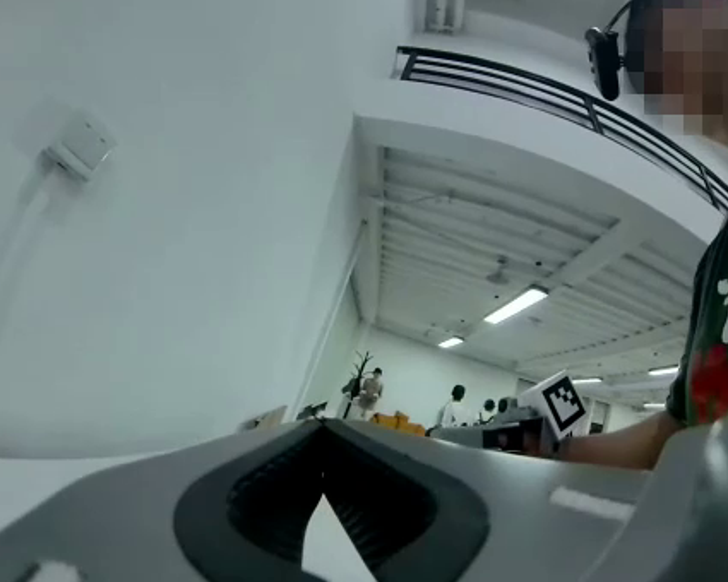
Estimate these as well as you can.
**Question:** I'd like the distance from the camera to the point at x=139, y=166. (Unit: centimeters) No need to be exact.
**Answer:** 35 centimeters

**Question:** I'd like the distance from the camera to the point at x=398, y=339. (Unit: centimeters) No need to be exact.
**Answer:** 599 centimeters

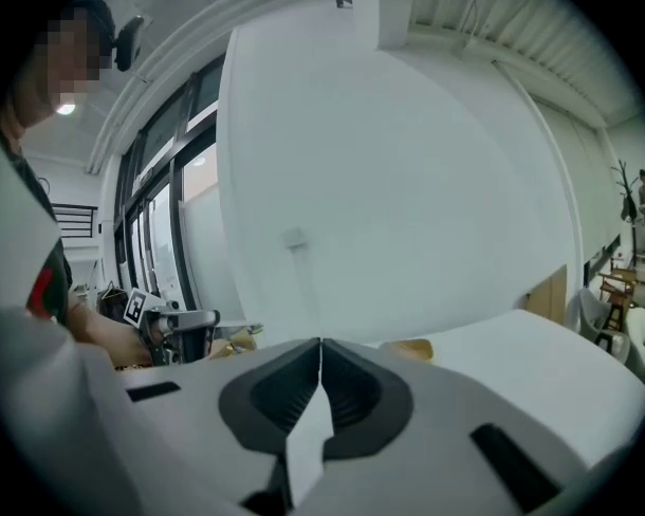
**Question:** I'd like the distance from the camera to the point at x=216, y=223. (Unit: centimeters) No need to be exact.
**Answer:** 118 centimeters

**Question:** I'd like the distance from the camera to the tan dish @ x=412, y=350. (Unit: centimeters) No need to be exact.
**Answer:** 43 centimeters

